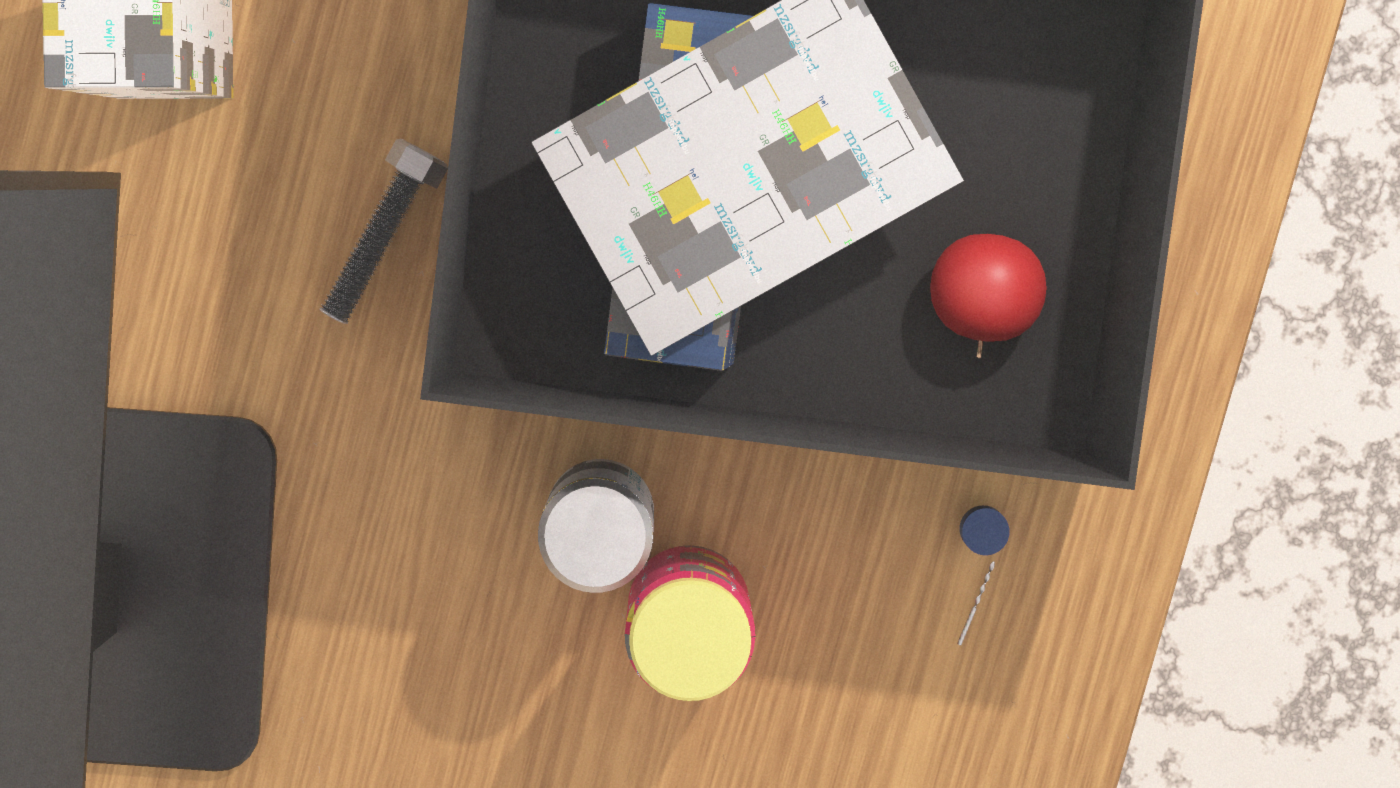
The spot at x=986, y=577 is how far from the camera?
Its depth is about 5.6 feet.
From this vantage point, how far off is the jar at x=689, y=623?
Its depth is about 5.2 feet.
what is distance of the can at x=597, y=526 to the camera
5.2 feet from the camera.
